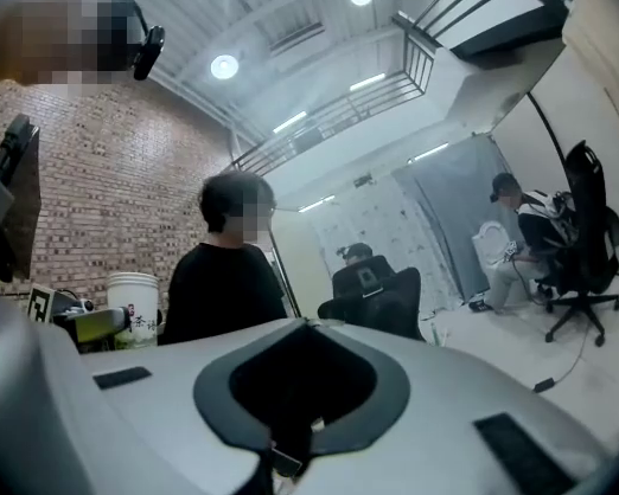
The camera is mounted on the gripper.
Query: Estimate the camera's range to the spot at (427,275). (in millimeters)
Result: 1826 mm
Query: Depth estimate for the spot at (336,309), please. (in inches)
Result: 30.0 in
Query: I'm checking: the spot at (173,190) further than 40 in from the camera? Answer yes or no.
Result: yes
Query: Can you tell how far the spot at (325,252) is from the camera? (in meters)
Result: 2.261 m
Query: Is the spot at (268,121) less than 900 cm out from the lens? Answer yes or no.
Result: yes
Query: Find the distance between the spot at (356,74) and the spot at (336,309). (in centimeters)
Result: 621.9 cm
